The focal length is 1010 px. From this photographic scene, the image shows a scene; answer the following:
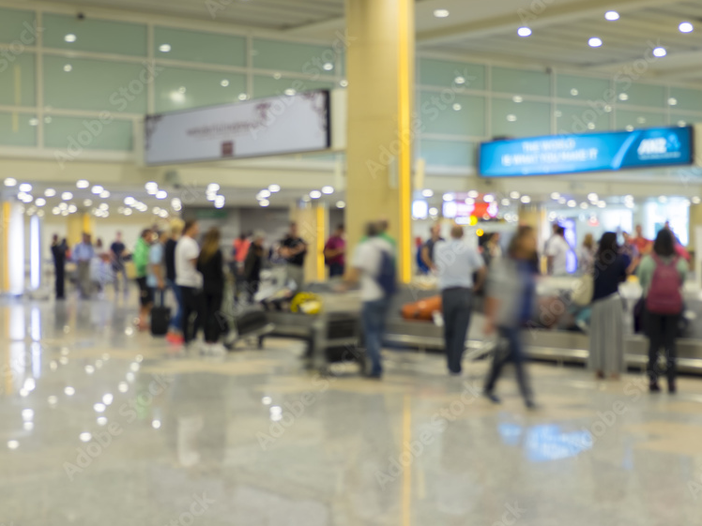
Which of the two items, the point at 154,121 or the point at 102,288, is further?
the point at 102,288

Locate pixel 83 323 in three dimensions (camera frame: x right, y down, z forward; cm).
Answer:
(-490, 110, 1848)

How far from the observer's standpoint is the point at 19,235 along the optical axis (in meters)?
31.7

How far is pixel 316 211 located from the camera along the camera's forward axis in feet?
111

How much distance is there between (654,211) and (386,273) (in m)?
31.8

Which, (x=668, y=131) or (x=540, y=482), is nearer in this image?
(x=540, y=482)

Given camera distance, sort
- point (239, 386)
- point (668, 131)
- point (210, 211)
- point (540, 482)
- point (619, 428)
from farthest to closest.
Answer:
point (210, 211)
point (668, 131)
point (239, 386)
point (619, 428)
point (540, 482)

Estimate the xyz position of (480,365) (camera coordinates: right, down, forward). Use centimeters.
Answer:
(154, 122, 1199)

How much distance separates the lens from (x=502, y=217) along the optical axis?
36991 millimetres

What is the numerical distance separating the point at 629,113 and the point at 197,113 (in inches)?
614

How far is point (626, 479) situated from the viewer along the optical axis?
600cm

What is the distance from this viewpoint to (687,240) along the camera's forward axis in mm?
39355

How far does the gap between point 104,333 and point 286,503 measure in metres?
11.3

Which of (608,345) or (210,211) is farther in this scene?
(210,211)

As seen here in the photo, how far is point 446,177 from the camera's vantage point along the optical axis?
28371 millimetres

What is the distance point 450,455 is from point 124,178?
18.5m

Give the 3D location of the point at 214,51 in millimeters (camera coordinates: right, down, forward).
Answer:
(-3382, -5253, 24973)

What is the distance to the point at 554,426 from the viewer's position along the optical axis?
783 cm

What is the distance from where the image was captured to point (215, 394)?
9.54m

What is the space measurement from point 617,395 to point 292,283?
311 inches

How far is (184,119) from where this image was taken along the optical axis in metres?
22.4

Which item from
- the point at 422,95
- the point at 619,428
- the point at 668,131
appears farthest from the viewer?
the point at 422,95

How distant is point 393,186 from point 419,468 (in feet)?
33.3
